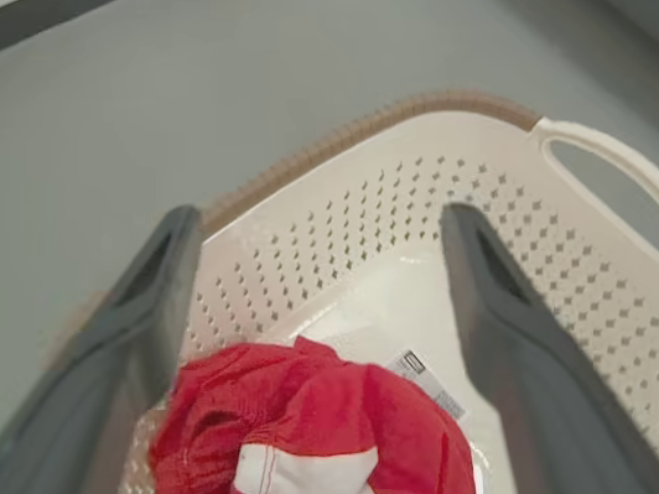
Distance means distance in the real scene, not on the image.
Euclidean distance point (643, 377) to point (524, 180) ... 4.8in
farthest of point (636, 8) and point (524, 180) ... point (636, 8)
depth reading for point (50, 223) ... 16.4in
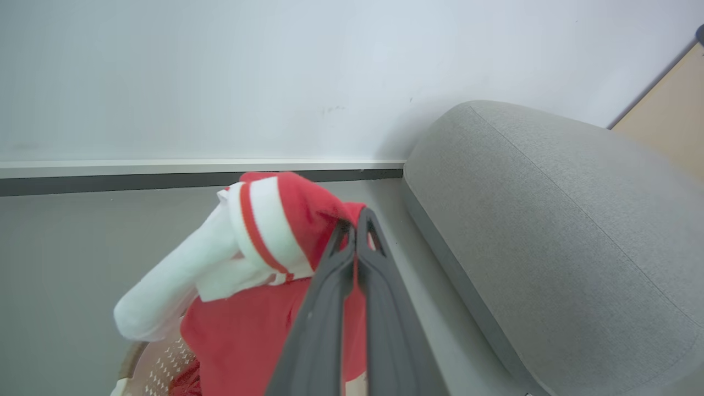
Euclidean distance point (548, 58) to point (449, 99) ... 12.2in
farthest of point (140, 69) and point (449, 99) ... point (449, 99)
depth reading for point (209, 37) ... 14.4in
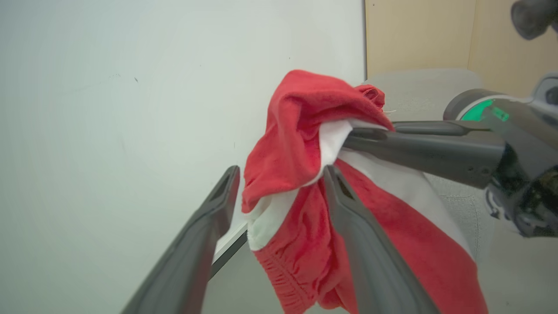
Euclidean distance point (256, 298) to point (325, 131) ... 23.8in
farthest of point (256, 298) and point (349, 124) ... point (256, 298)
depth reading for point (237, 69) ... 24.7in
